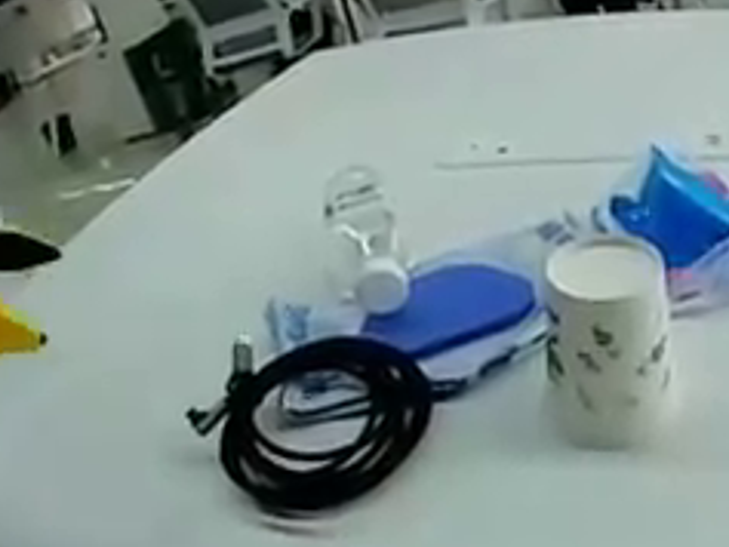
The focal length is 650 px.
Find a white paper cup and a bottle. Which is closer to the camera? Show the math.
White paper cup: at (613, 382), depth ≈ 27.6 cm
Bottle: at (358, 216), depth ≈ 43.3 cm
Compare the depths: 27.6 < 43.3
Closer to the camera: white paper cup
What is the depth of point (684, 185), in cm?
38.2
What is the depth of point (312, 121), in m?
0.801
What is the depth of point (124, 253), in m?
0.623
